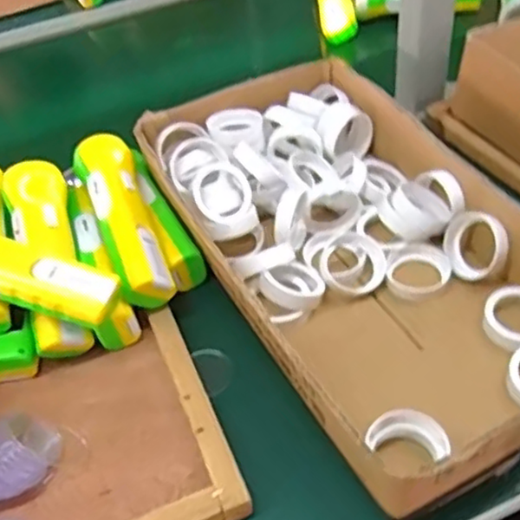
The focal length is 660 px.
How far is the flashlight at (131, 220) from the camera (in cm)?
55.9
